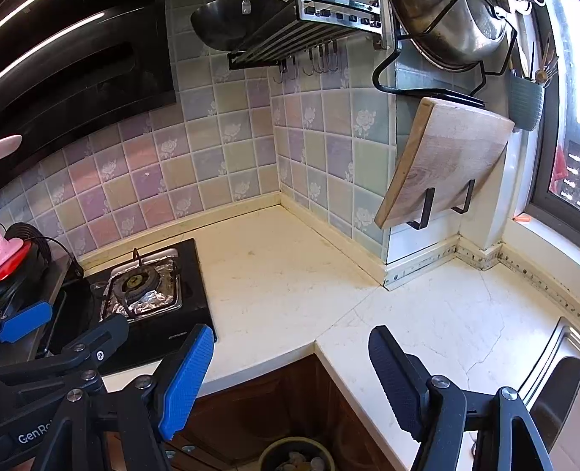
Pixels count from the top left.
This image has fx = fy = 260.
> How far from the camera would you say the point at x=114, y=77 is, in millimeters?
466 mm.
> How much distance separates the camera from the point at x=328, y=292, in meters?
0.524 m or so.
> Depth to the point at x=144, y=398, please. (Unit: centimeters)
7.0 cm from the camera.
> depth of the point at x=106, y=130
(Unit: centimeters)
Roughly 59.5 cm from the viewpoint.
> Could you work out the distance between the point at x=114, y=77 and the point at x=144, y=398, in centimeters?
About 73.1 cm, straight-line.
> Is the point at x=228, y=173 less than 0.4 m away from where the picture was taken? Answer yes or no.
no
